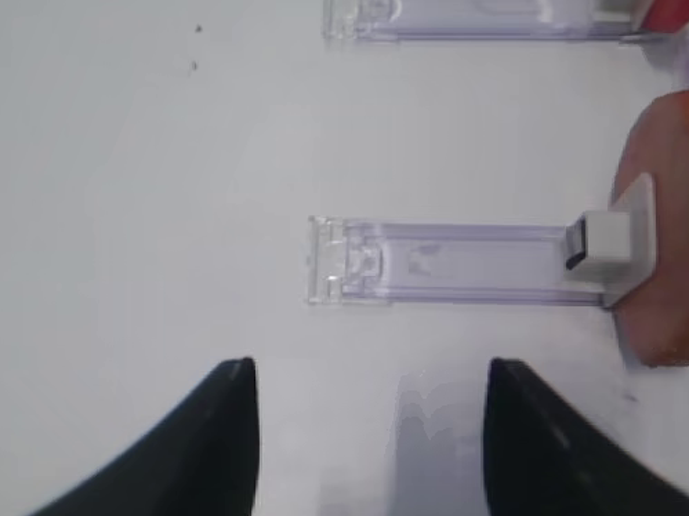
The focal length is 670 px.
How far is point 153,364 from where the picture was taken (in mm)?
292

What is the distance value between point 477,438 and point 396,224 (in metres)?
0.095

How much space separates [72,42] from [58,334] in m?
0.144

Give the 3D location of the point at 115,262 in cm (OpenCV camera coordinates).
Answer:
(-10.2, 0.2, 30.5)

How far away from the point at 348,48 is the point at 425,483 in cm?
19.9

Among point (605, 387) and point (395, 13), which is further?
point (395, 13)

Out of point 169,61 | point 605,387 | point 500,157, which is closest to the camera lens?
point 605,387

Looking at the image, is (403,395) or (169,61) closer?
(403,395)

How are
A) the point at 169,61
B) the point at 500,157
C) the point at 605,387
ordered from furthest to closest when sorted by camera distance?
the point at 169,61
the point at 500,157
the point at 605,387

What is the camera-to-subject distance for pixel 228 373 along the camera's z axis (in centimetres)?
11.0

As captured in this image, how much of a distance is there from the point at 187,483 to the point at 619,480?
5.0 centimetres

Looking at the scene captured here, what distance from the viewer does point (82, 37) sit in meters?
0.336

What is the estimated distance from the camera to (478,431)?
0.275 meters

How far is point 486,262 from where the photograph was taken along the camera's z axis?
0.290 metres

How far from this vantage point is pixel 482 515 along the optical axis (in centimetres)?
26.7

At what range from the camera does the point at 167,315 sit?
0.297 metres

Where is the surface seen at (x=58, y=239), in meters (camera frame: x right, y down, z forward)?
(-0.128, -0.009, 0.310)

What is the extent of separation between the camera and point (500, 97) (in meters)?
0.309

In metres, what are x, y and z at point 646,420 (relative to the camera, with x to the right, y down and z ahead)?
(0.120, 0.064, 0.270)

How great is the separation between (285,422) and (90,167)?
148 mm

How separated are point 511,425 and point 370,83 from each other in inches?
9.52

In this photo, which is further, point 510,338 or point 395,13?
point 395,13

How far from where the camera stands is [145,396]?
29.0 centimetres
